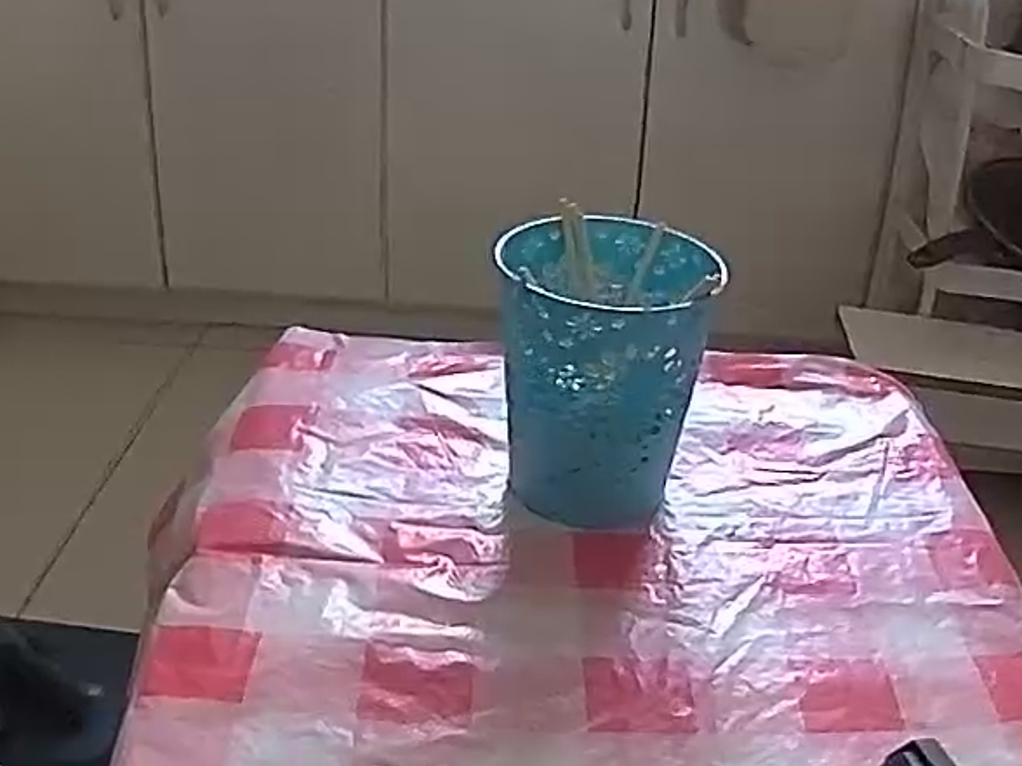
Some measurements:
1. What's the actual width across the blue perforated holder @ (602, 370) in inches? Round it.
About 5 inches.
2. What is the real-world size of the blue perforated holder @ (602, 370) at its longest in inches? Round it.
Looks like 8 inches.
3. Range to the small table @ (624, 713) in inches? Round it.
Depth: 21 inches.
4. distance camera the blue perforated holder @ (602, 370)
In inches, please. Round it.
Estimated at 23 inches.
